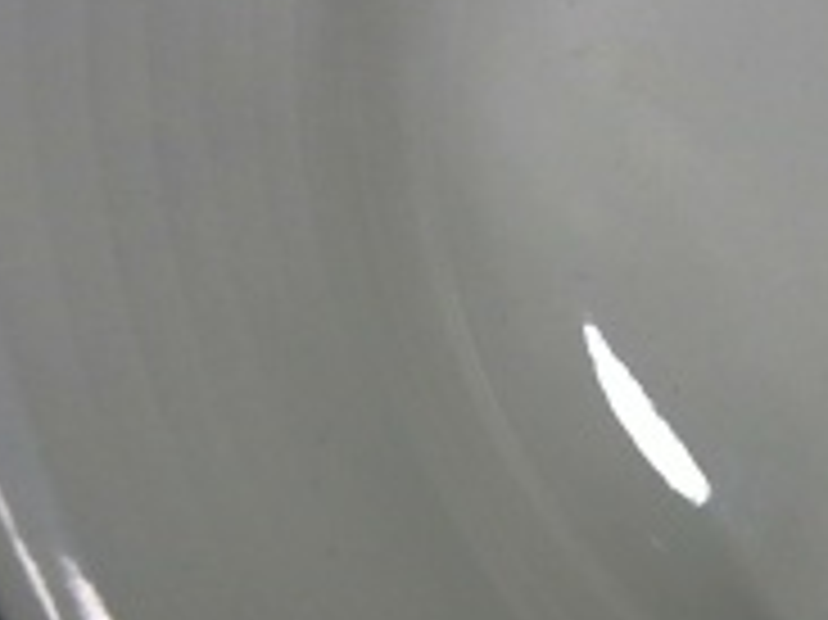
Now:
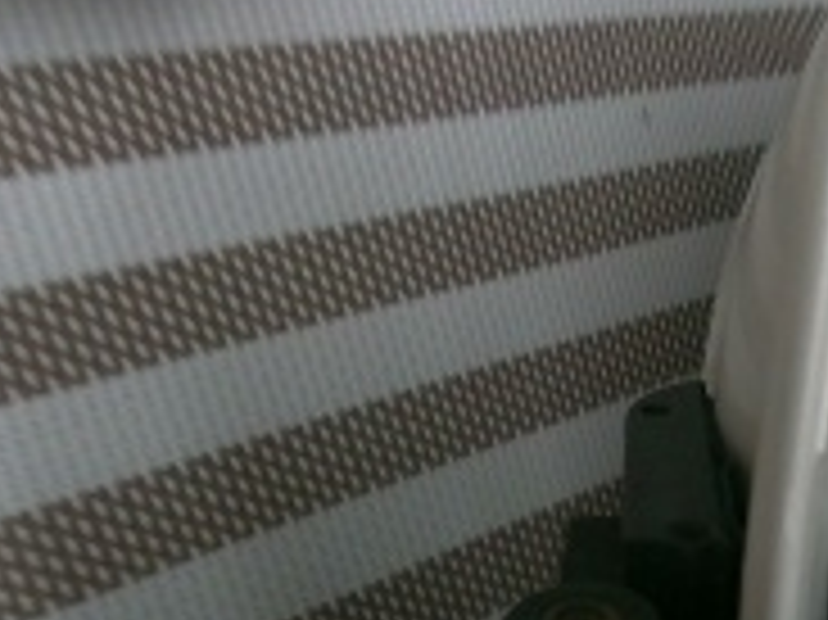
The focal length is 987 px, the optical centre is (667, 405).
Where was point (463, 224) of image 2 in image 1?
hidden
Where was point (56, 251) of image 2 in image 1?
out of view
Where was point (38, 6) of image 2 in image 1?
out of view
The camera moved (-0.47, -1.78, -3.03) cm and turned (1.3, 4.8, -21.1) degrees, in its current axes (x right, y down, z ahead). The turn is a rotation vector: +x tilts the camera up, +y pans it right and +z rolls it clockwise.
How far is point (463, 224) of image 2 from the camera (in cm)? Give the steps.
Same point in image 1: hidden, so can't triangulate
Depth ≈ 13.5 cm
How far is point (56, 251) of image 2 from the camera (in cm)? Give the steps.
Same point in image 1: out of view, so can't triangulate
Depth ≈ 10.5 cm
